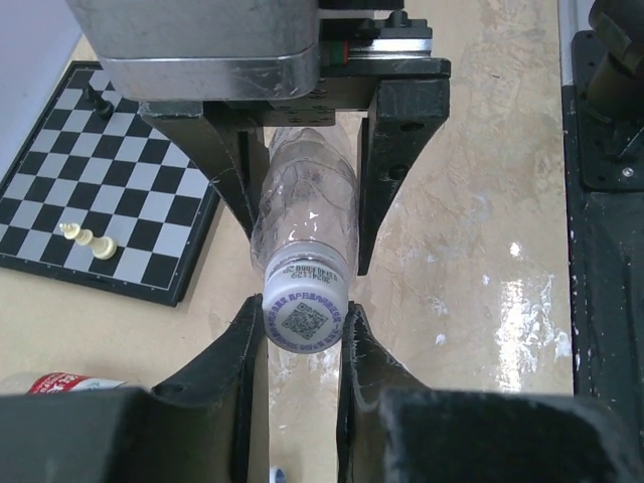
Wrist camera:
Distance from the fingertips to the white cap located at [305, 306]: 0.9 inches.
